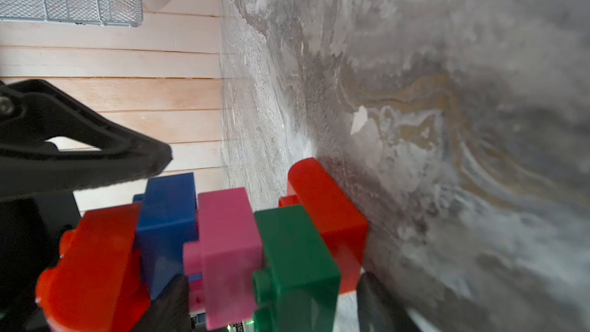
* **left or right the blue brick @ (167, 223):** left
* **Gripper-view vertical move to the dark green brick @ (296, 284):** up
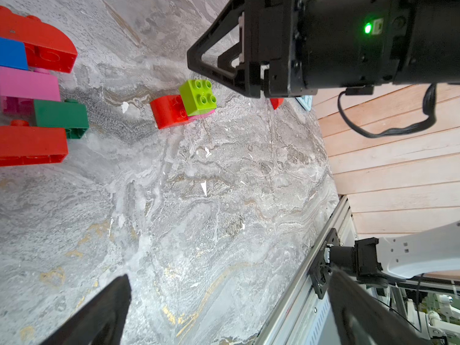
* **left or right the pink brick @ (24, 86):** left
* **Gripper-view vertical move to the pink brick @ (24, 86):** up
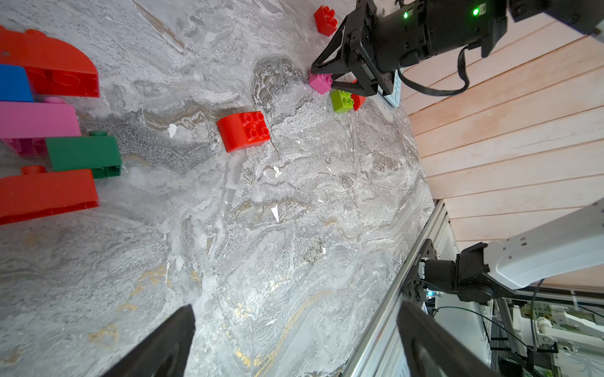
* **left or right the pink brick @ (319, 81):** right
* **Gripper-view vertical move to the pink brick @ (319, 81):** up
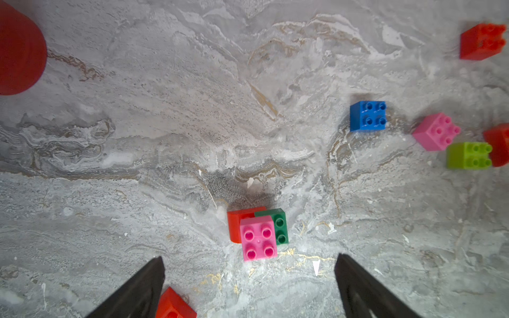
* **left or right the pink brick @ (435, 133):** right
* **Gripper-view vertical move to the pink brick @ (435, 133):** up
